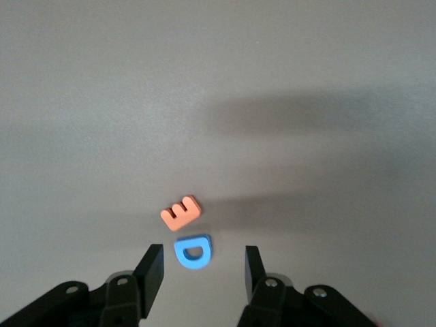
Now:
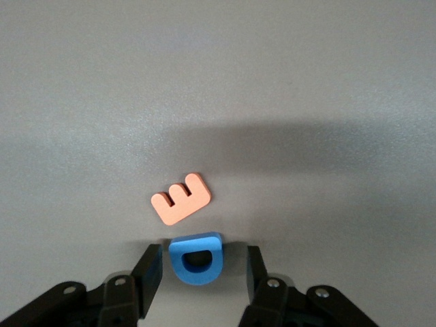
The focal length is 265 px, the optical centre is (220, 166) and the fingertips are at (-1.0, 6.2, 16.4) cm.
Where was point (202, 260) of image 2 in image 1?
[196, 253]
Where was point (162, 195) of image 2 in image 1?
[168, 211]
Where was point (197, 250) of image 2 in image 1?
[193, 246]
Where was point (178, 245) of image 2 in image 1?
[180, 243]
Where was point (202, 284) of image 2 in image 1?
[197, 268]
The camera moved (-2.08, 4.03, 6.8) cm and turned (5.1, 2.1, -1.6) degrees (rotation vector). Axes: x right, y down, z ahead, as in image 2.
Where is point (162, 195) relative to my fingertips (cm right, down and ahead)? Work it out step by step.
Match in image 1: (168, 211)
Lens distortion: small
Without the rotation = (168, 211) rotated by (-5.1, -2.1, 1.6) degrees = (155, 235)
Disparity in y = 235 − 195 = 40 px
Pixels from centre = 235 − 166 = 69 px
Depth = (focal length × move down − pixels from centre × move ahead) / disparity = (265 × 4.03 − 69 × 6.8) / 40 = (1067.95 − 469.2) / 40 = 598.75 / 40 = 15.0 cm
Right of the camera = (x − centre x) × depth / focal length = (162 − 220) × 15.0 / 265 = -3.3 cm
Down from the camera = (y − centre y) × depth / focal length = (195 − 166) × 15.0 / 265 = 1.6 cm
From the fingertips = (right, down, depth) − fingertips = (-3.3, 1.6, 15.0) − (-1.0, 6.2, 16.4) = (-2.3, -4.6, -1.4) cm
If I closed now, would that point be between the fingertips? no
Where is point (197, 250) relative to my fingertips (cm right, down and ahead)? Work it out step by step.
Match in image 1: (193, 246)
Lens distortion: small
Without the rotation = (193, 246) rotated by (-5.1, -2.1, 1.6) degrees = (179, 272)
Disparity in y = 272 − 250 = 22 px
Pixels from centre = 272 − 166 = 106 px
Depth = (focal length × move down − pixels from centre × move ahead) / disparity = (265 × 4.03 − 106 × 6.8) / 22 = (1067.95 − 720.8) / 22 = 347.15 / 22 = 15.8 cm
Right of the camera = (x − centre x) × depth / focal length = (197 − 220) × 15.8 / 265 = -1.4 cm
Down from the camera = (y − centre y) × depth / focal length = (250 − 166) × 15.8 / 265 = 5.0 cm
From the fingertips = (right, down, depth) − fingertips = (-1.4, 5.0, 15.8) − (-1.0, 6.2, 16.4) = (-0.4, -1.2, -0.6) cm
If I closed now, would that point be between the fingertips? maybe
